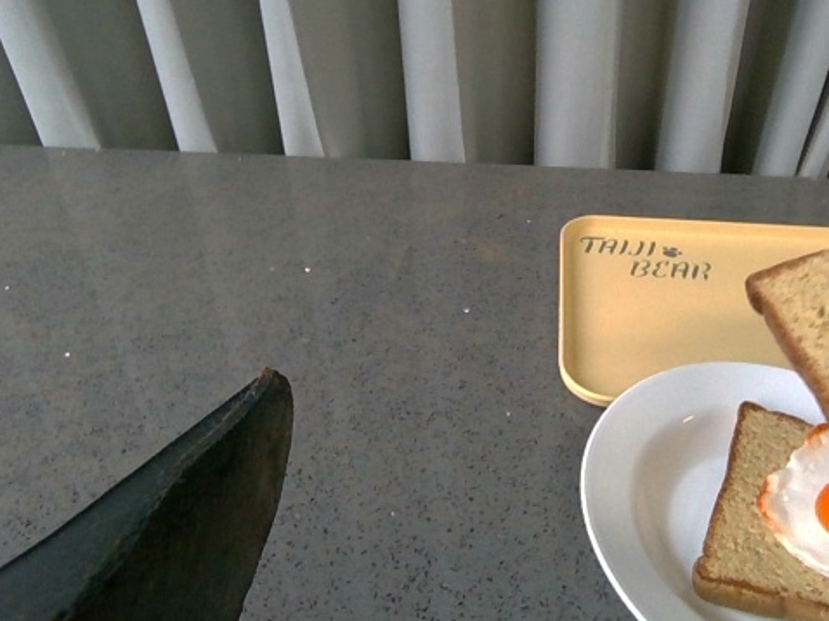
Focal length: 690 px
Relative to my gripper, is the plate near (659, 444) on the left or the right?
right
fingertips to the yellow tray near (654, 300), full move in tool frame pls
right by 0.106 meters, down by 0.224 meters and forward by 0.355 meters
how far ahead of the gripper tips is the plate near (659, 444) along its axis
~0.201 meters
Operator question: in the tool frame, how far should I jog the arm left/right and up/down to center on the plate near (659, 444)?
right by 0.079 meters and down by 0.216 meters
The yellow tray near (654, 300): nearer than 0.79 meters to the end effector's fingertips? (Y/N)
Y
